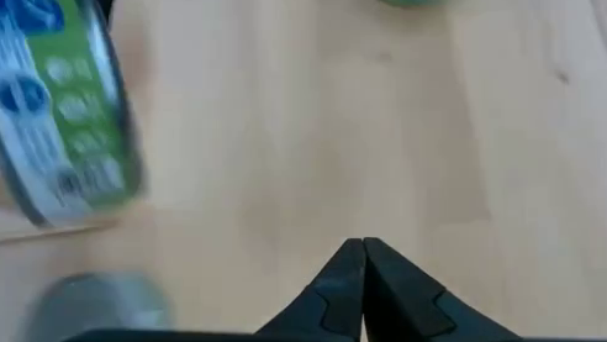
From the viewpoint of this photo, the surface at column 325, row 115 is twenty-eight centimetres away.
The distance from the camera to the surface at column 27, row 268 comes out to thirty-one centimetres.
The straight-line distance between the surface at column 325, row 115 and the surface at column 98, row 291 is nineteen centimetres.
The camera sees the surface at column 558, row 188 at a depth of twenty-four centimetres.
